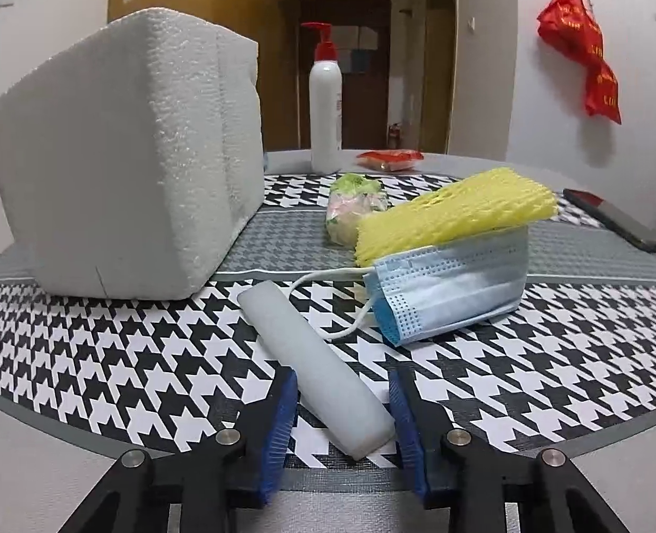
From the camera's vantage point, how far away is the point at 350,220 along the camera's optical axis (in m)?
0.22

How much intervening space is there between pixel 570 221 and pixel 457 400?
0.30 metres

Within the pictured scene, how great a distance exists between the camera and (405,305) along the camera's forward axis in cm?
13.7

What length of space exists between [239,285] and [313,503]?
131mm

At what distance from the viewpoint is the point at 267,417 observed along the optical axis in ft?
0.28

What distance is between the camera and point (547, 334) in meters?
0.14

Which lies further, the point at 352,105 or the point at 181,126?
the point at 352,105

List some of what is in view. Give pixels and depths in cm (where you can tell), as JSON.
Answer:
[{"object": "large white styrofoam block", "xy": [129, 162], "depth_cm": 12.8}, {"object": "crumpled green-pink wrapper", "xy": [353, 207], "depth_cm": 22.6}, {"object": "yellow foam net", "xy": [456, 217]}, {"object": "white foam strip", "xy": [311, 365], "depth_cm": 11.7}]

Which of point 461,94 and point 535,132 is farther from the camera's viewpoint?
point 461,94

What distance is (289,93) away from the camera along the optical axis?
298.7 cm

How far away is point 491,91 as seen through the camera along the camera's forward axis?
1.25 meters

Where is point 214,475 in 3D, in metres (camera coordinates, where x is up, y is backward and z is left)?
(-0.047, -0.059, 0.026)

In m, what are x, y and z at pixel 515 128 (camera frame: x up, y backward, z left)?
(0.603, -1.123, -0.785)

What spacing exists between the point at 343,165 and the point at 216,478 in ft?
1.34

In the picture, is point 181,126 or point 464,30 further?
point 464,30

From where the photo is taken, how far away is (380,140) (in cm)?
369.7

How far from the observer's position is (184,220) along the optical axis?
165mm

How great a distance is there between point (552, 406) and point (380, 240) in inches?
4.46
